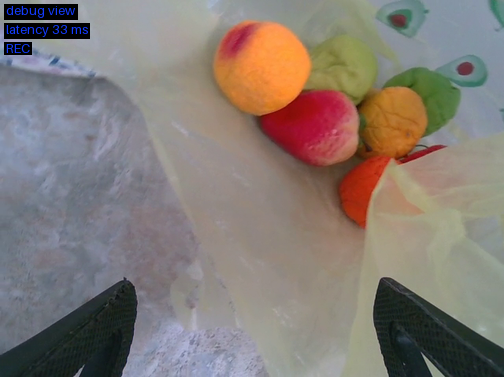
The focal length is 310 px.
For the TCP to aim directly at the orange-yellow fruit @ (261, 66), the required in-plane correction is 0 centimeters right and 5 centimeters up.
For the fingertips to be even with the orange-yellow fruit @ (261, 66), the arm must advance 14 centimeters.
